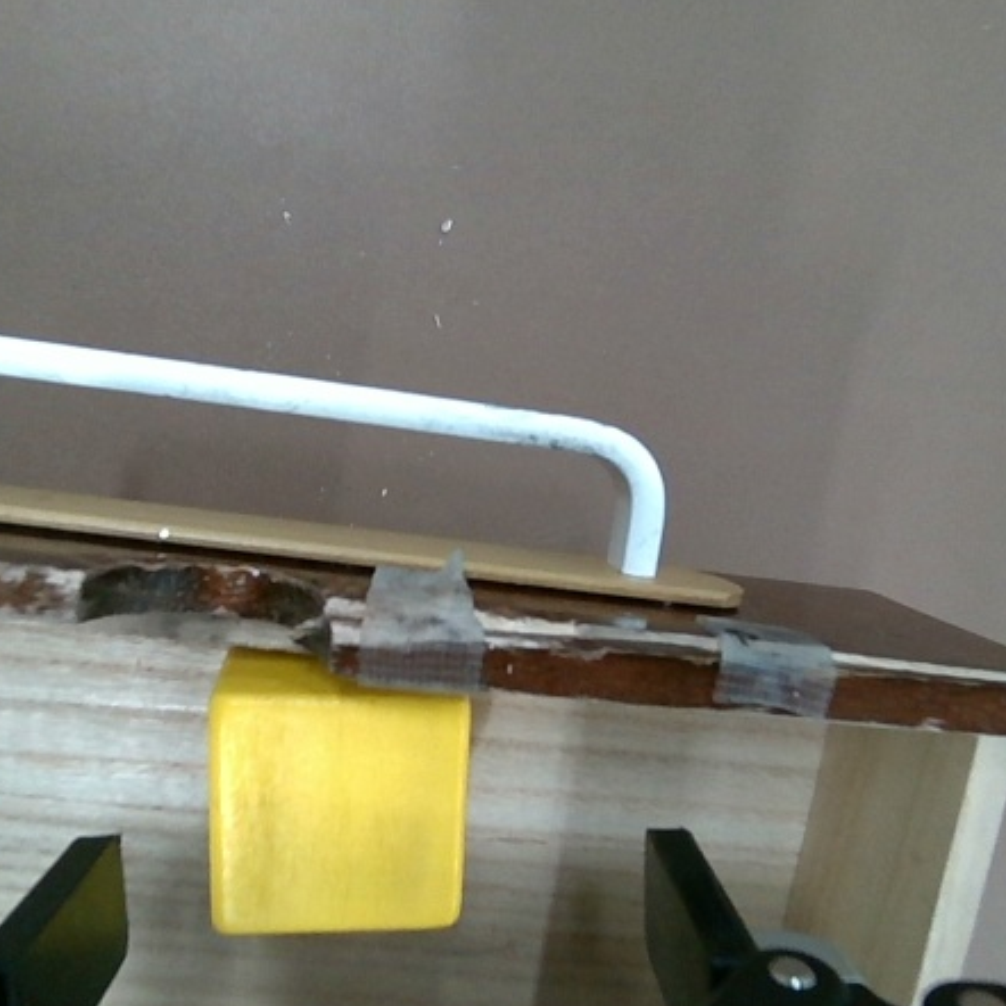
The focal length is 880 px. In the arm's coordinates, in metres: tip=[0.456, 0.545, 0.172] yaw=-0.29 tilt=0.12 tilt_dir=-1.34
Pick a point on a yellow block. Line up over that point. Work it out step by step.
Yellow block: pixel (340, 779)
Going straight down, the gripper lands at: (386, 838)
Gap right in the image ≈ -0.008 m
Gap up in the image ≈ 0.012 m
Image right, in the arm's axes = (cos(yaw), sin(yaw)) = (cos(-0.29), sin(-0.29)) = (0.958, -0.286)
Image up, in the arm's axes = (-sin(yaw), cos(yaw)) = (0.286, 0.958)
Move = gap right × image right + gap up × image up = -0.008 × (0.958, -0.286) + 0.012 × (0.286, 0.958) = (-0.004, 0.014) m
Goal = tip + move = (0.456, 0.545) + (-0.004, 0.014) = (0.452, 0.559) m
Distance to move = √((-0.004)² + 0.014²) = 0.015 m
Lined up before the move (within 0.02 m)? 0.015 < 0.02, so yes
